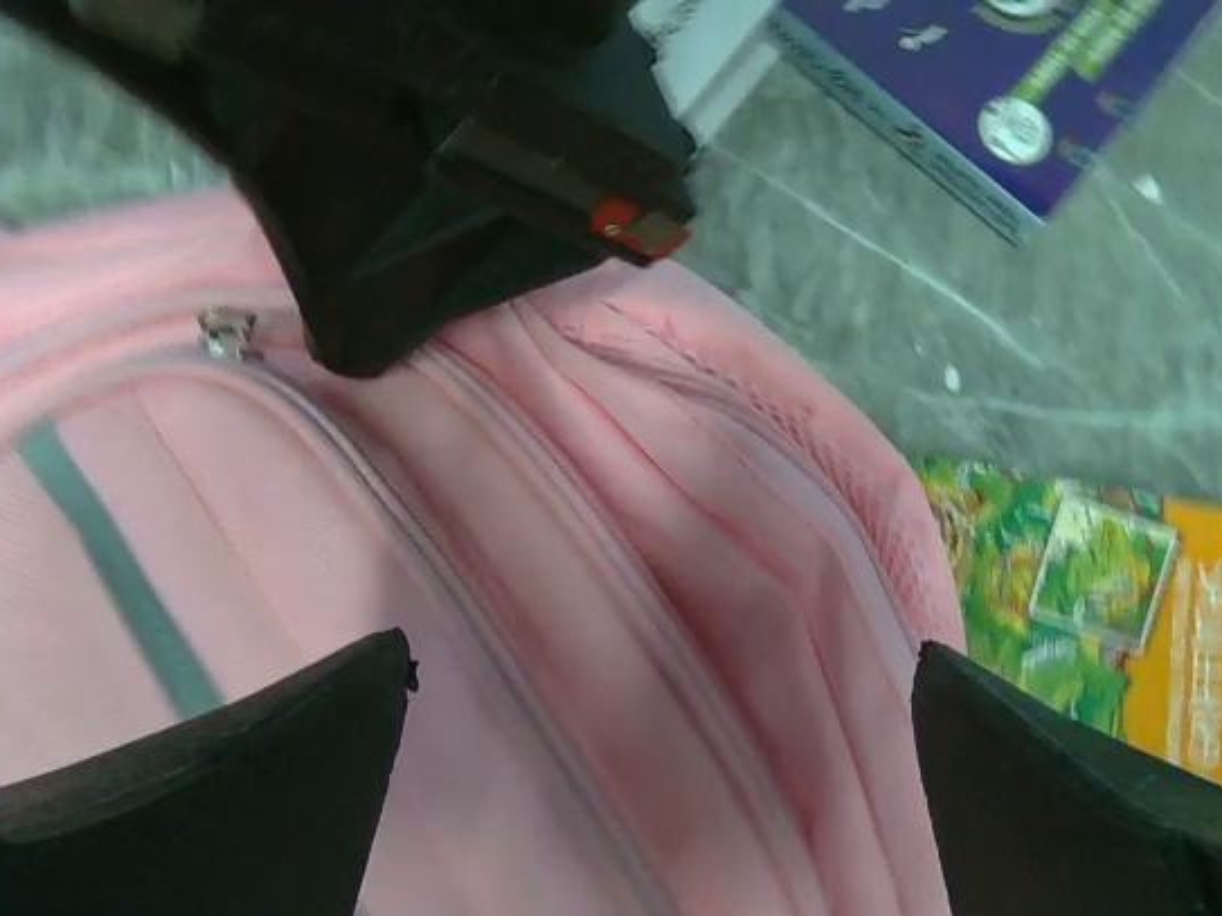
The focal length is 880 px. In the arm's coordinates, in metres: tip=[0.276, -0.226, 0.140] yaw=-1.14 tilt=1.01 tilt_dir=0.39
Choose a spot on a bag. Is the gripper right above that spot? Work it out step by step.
Bag: pixel (658, 563)
Going straight down, the gripper lands at: (651, 652)
Offset right in the image ≈ 0.001 m
Offset up in the image ≈ 0.021 m
Image right, in the arm's axes = (cos(yaw), sin(yaw)) = (cos(-1.14), sin(-1.14)) = (0.418, -0.909)
Image up, in the arm's axes = (-sin(yaw), cos(yaw)) = (0.909, 0.418)
Move = offset right · image right + offset up · image up = 0.001 · (0.418, -0.909) + 0.021 · (0.909, 0.418) = (0.020, 0.008) m
New position = tip + move = (0.276, -0.226) + (0.020, 0.008) = (0.296, -0.218) m
Length of the move = √(0.020² + 0.008²) = 0.022 m
Lined up (within 0.02 m)? 0.022 ≥ 0.02, so no
